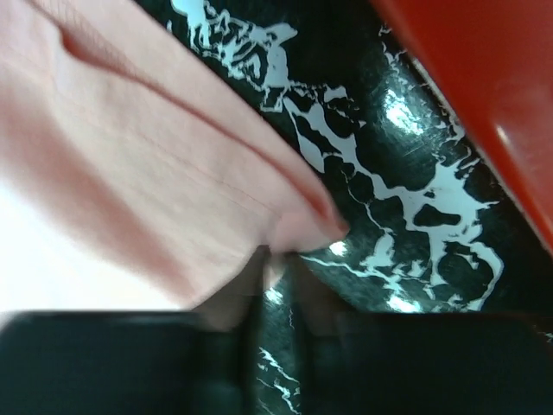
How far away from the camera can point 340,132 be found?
4.80 inches

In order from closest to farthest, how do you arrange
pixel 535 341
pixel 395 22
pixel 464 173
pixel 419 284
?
pixel 535 341, pixel 395 22, pixel 464 173, pixel 419 284

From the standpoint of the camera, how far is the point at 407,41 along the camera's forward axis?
104 mm

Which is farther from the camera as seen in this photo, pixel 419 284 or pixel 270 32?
pixel 419 284

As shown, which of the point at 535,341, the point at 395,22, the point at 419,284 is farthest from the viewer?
the point at 419,284

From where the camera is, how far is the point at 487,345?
3.2cm

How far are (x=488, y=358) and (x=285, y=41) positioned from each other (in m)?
0.106

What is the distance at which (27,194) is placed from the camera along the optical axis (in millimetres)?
151

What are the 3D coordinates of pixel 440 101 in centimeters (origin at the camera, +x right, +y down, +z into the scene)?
(5.3, -3.6, 11.2)

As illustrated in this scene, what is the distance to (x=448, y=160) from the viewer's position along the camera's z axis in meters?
0.121

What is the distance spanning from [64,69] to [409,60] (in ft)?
0.396

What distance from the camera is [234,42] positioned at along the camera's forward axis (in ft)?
0.368

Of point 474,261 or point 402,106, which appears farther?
point 474,261

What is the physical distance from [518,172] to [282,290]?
0.108 meters

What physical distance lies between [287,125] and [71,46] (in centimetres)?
8.1

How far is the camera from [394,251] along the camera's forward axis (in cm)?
14.3

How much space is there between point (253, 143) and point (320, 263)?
0.200ft

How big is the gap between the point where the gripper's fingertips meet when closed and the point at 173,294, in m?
0.062

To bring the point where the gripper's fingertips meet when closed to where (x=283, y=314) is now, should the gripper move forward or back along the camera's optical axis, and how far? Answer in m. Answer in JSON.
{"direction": "forward", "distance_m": 0.021}

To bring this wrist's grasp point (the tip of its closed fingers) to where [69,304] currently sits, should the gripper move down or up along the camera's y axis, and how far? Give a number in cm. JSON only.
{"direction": "down", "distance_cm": 3.3}

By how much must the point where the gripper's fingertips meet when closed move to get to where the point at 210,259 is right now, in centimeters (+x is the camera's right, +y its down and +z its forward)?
(-3.1, 0.3, 0.9)

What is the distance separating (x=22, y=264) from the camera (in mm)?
176

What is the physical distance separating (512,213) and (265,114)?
0.329ft

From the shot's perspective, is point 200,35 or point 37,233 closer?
point 200,35

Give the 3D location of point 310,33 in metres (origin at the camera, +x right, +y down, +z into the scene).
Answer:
(0.010, -0.057, 0.108)

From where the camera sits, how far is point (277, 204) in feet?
0.451

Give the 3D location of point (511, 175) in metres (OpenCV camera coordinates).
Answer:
(0.082, -0.012, 0.118)
